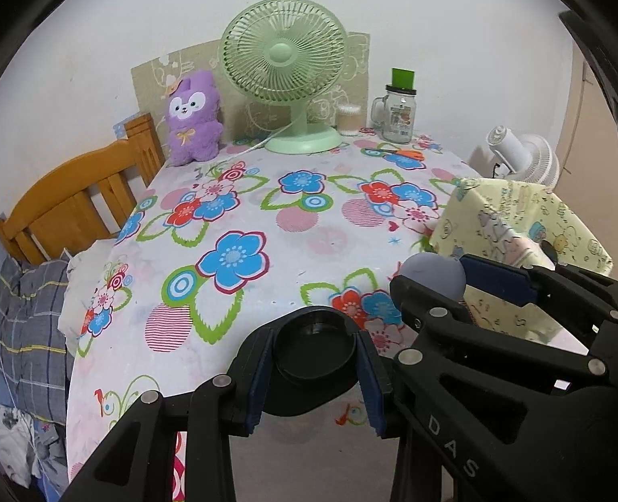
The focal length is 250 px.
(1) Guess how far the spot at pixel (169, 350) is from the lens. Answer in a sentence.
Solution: I'd estimate 7.3 inches.
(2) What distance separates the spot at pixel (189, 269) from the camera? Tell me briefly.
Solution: Roughly 10.1 inches.
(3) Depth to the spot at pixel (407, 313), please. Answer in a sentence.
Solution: Its depth is about 3.9 inches.
